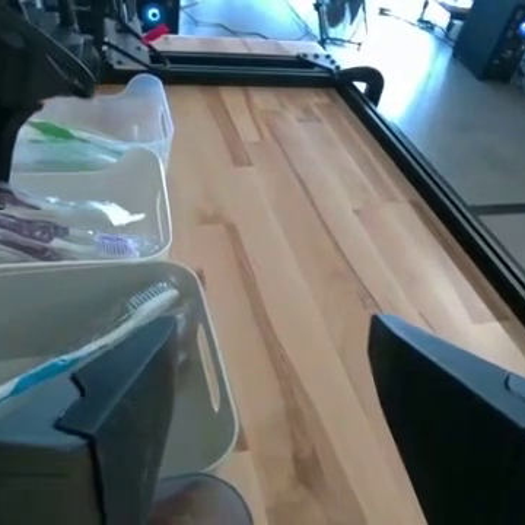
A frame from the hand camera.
From the camera's view, which side of the gripper is the toothbrush at (152, 301) on, right or left?
a. right b. left
=> b
On which side should I place a label so it stays clear of the white tray at (127, 184), left or right?
a. right b. left
=> a
